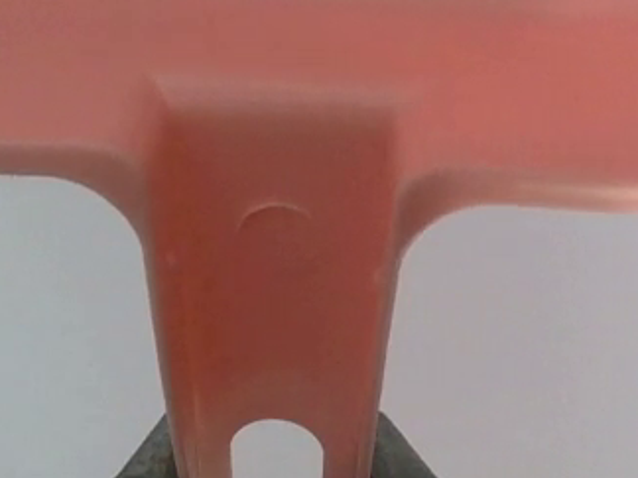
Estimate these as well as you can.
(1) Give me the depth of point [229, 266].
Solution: ~8.9 cm.
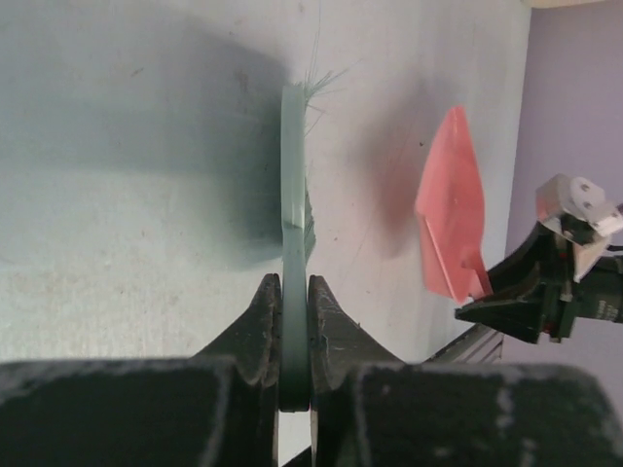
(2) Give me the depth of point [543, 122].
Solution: ~69.5 cm.
